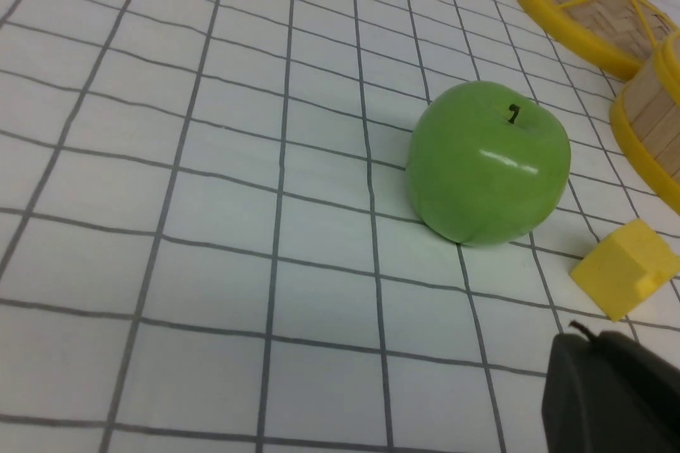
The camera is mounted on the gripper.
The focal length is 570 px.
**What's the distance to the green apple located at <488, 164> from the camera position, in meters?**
0.240 meters

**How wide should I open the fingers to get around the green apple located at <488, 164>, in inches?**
2.9 inches

